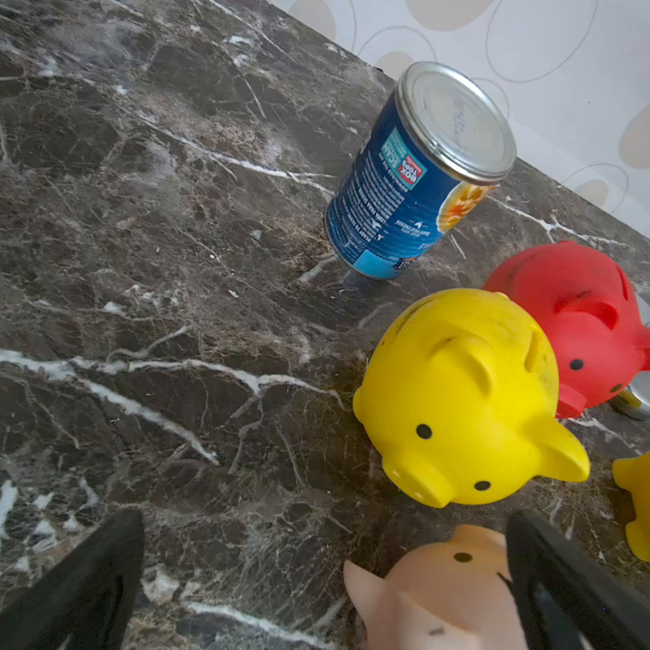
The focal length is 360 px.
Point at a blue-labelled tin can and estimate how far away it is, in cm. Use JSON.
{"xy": [436, 154], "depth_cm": 19.8}
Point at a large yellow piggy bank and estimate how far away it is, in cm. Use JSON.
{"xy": [454, 402], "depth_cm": 16.5}
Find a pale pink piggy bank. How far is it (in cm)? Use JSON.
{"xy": [440, 603], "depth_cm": 14.6}
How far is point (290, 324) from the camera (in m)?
0.248
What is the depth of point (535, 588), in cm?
8.3
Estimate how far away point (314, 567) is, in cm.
19.9
